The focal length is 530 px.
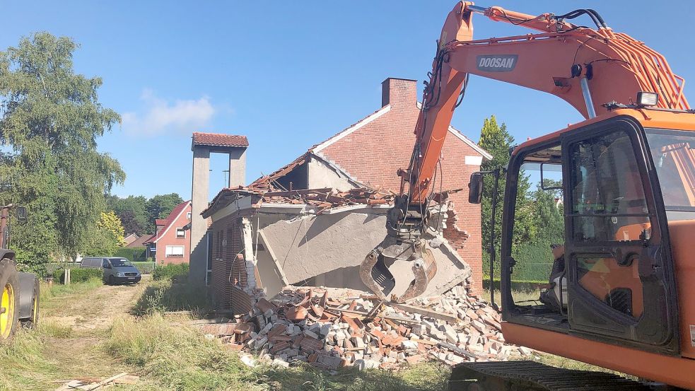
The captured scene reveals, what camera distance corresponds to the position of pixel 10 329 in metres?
9.18

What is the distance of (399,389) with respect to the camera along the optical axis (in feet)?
23.2

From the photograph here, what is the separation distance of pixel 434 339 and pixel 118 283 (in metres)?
24.8

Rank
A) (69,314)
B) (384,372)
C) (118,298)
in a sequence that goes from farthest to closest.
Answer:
(118,298) → (69,314) → (384,372)

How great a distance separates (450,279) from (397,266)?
5.33m

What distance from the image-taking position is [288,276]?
1361 cm

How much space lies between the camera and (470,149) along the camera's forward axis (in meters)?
19.0

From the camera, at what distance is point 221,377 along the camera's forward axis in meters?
7.39

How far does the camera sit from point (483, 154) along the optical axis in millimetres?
19234

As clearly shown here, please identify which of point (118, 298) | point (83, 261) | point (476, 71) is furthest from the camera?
point (83, 261)

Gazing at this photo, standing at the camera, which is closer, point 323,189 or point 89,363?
point 89,363

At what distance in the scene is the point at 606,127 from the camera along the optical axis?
12.3 feet

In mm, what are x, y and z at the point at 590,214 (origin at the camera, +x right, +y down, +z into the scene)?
(1761, 138, 3814)

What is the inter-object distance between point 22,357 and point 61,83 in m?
22.7

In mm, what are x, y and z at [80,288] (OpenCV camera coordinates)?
(-13039, 4553, 25703)

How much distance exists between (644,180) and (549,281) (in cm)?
146

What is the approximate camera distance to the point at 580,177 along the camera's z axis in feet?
13.1

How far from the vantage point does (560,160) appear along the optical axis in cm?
431

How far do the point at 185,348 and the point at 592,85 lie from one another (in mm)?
7091

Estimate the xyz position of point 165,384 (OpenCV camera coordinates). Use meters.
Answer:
(-2.47, 2.56, 7.16)

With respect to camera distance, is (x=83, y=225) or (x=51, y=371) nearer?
(x=51, y=371)

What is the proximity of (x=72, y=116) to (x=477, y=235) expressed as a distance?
20.9 m

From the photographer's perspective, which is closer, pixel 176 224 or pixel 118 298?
pixel 118 298
